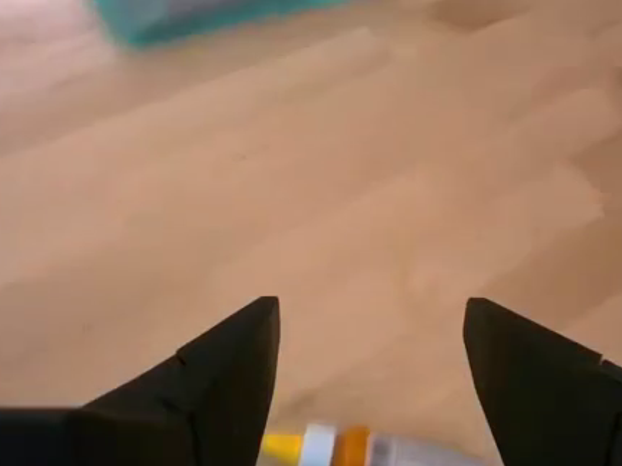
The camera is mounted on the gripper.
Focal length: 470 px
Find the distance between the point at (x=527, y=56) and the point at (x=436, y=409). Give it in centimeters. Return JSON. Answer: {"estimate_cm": 30.4}
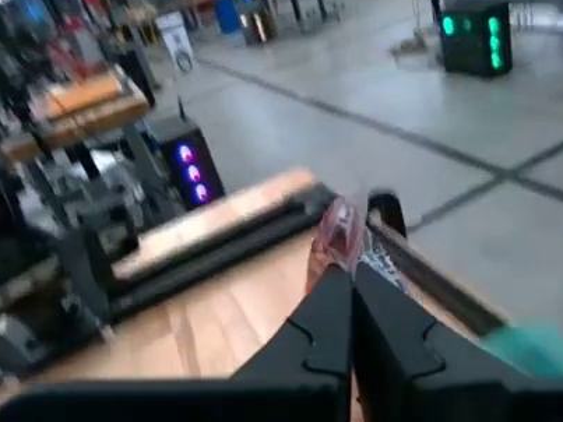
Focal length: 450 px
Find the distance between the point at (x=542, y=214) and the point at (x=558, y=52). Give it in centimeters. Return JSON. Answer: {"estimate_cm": 207.0}
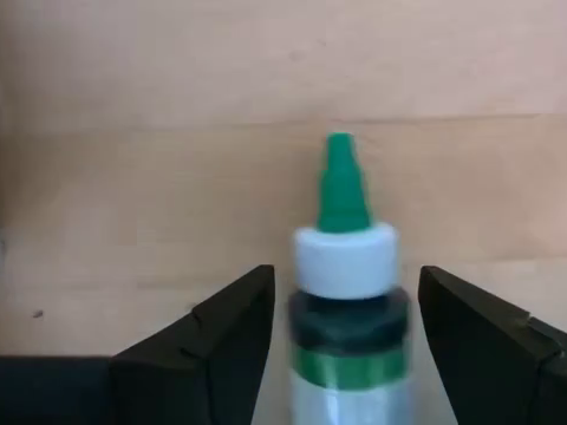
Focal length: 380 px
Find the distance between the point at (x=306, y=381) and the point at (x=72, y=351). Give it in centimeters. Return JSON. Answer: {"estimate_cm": 7.7}
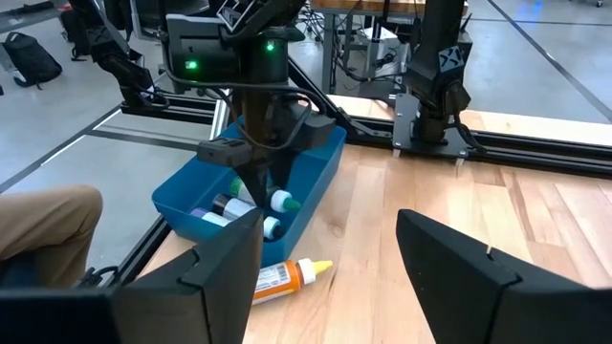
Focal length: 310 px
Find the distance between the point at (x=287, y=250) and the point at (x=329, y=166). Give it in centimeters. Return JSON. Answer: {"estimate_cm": 14.0}
